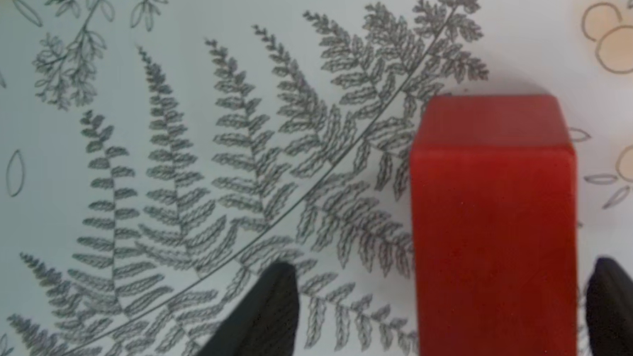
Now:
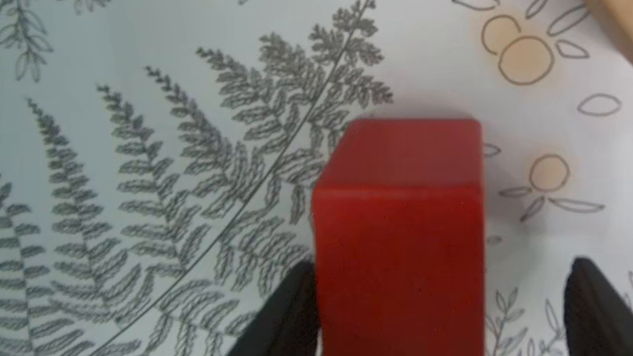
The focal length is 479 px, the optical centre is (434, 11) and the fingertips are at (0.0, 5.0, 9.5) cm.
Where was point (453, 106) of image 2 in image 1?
[547, 88]
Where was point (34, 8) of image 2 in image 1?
out of view
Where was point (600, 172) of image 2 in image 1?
out of view
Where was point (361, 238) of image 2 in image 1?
[455, 201]
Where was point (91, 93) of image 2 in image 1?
[199, 46]
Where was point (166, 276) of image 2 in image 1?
[250, 229]
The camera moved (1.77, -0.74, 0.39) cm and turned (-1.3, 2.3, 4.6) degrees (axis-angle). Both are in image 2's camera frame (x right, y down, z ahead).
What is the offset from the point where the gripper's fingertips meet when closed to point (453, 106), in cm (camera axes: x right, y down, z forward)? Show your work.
Match in image 1: (547, 88)
Lens distortion: small
With the camera's turn undone = (547, 88) rotated by (1.3, -2.3, -4.6) degrees = (532, 68)
Parallax in x = 532 − 453 = 79 px
Pixels from centre = 532 − 434 = 98 px
Depth = (focal length × move right − pixels from centre × move ahead) ÷ parallax = (479 × 1.77 − 98 × 0.39) ÷ 79 = (847.83 − 38.22) ÷ 79 = 809.61 ÷ 79 = 10.2 cm
Right of the camera = (x − centre x) × depth ÷ focal length = (453 − 434) × 10.2 ÷ 479 = 0.4 cm
Down from the camera = (y − centre y) × depth ÷ focal length = (106 − 11) × 10.2 ÷ 479 = 2.0 cm
From the fingertips = (right, down, depth) − fingertips = (0.4, 2.0, 10.2) − (0.0, 5.0, 9.5) = (0.4, -3.0, 0.7) cm
Would closing now pinch that exact spot? no
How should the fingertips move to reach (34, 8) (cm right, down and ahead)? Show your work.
Match in image 1: out of view, so can't triangulate
Depth by eye ≈ 10.6 cm
Right of the camera = (x − centre x) × depth ÷ focal length = (34 − 434) × 10.6 ÷ 479 = -8.9 cm
Down from the camera = (y − centre y) × depth ÷ focal length = (8 − 11) × 10.6 ÷ 479 = -0.1 cm
From the fingertips = (right, down, depth) − fingertips = (-8.9, -0.1, 10.6) − (0.0, 5.0, 9.5) = (-8.9, -5.1, 1.1) cm
Would closing now pinch that exact spot? no
